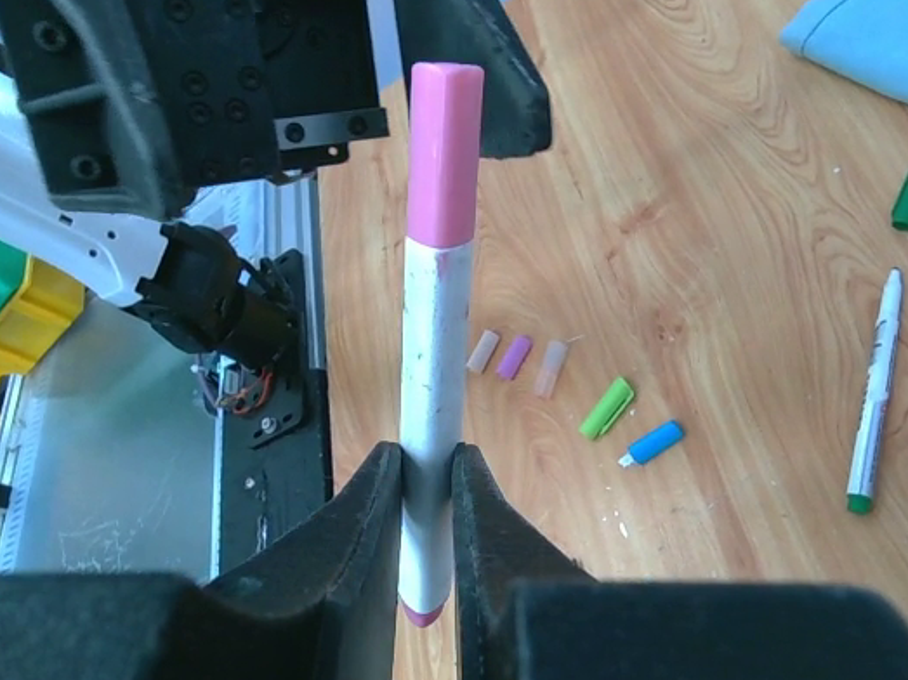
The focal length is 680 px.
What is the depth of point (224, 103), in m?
0.182
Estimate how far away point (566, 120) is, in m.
0.534
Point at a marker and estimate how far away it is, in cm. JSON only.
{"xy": [877, 385], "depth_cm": 32.7}
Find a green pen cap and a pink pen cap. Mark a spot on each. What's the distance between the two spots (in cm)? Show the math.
Green pen cap: pixel (605, 415), depth: about 40.5 cm
Pink pen cap: pixel (447, 91), depth: about 10.8 cm
Gap in the image plane: about 11.4 cm
Depth gap = 40.5 - 10.8 = 29.7 cm
Straight-line distance = sqrt(gap in the image plane^2 + depth gap^2) = sqrt(11.4^2 + 29.7^2) = 31.8 cm
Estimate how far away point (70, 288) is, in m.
0.908
